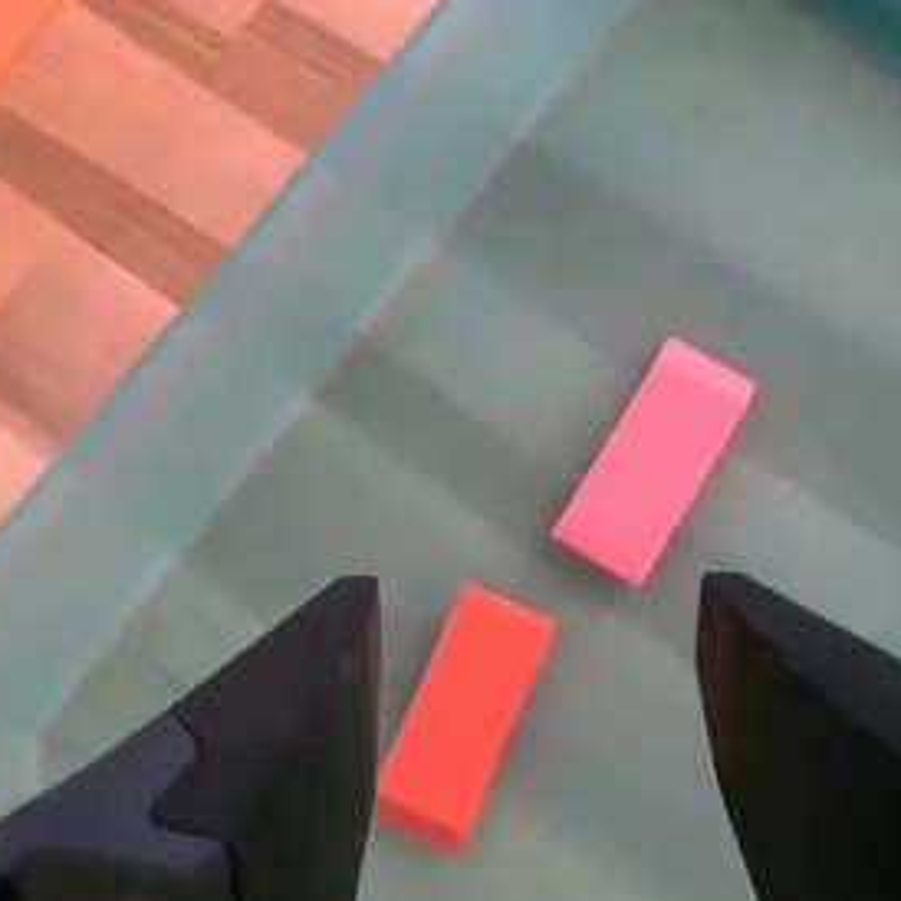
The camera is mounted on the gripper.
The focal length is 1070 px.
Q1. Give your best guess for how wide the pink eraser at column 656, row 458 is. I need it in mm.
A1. I'd put it at 21 millimeters.

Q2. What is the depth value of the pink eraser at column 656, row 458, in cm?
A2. The depth is 21.9 centimeters.

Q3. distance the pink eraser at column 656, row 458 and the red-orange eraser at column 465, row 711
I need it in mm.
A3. It comes to 64 millimeters.

